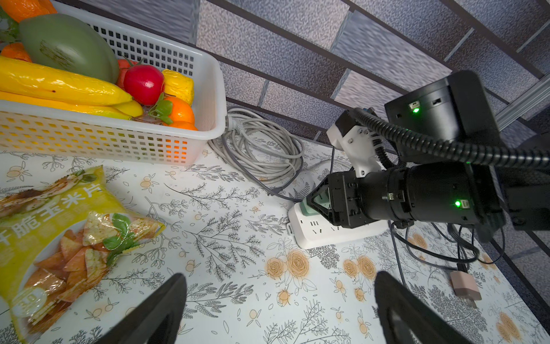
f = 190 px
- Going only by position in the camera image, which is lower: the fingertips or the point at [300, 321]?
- The point at [300, 321] is lower in the camera image.
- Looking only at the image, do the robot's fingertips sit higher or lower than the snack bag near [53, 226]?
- In the image, the robot's fingertips appear lower than the snack bag near [53, 226].
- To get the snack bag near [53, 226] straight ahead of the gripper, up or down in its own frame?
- For pointing at the snack bag near [53, 226], the required vertical shift in the tool frame is down.
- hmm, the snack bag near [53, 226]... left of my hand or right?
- To center on the snack bag near [53, 226], the arm must translate left.
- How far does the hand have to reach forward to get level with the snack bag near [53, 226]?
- In the pointing direction, the distance still to close between the jaws and the snack bag near [53, 226] is 8.4 cm.
